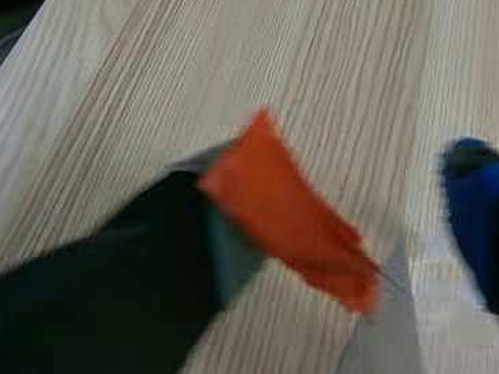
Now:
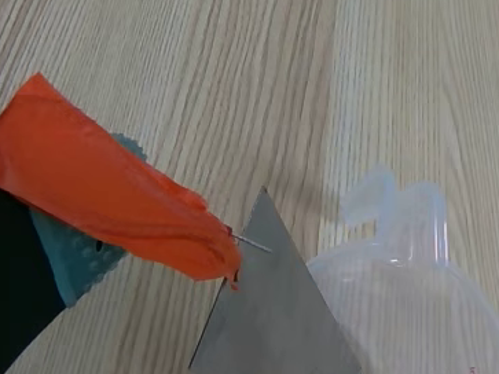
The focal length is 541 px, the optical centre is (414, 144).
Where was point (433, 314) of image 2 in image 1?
moved
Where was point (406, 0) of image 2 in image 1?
[493, 43]
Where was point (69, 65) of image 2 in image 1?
[184, 85]
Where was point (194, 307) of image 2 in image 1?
[277, 325]
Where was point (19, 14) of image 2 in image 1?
[146, 36]
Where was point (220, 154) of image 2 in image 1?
[311, 179]
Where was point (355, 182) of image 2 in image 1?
[435, 218]
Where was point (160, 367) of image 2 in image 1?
out of view
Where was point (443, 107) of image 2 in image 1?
out of view
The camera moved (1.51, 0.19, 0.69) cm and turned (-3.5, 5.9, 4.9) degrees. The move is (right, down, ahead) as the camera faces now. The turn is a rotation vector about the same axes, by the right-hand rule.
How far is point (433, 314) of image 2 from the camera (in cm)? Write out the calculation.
In image 1: it moved, so can't triangulate
Estimated depth ≈ 19.6 cm
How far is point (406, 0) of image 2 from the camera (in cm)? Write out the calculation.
In image 1: (493, 43)
Lens distortion: small
Without the rotation = (493, 43) rotated by (3.5, -5.9, -4.9) degrees = (427, 5)
Disparity in x = 427 - 406 = 21 px
Pixels from centre = 427 - 414 = 13 px
Depth = (focal length × move right - pixels from centre × move ahead) / disparity = (541 × 1.51 - 13 × 0.69) / 21 = (816.91 - 8.97) / 21 = 807.94 / 21 = 38.5 cm
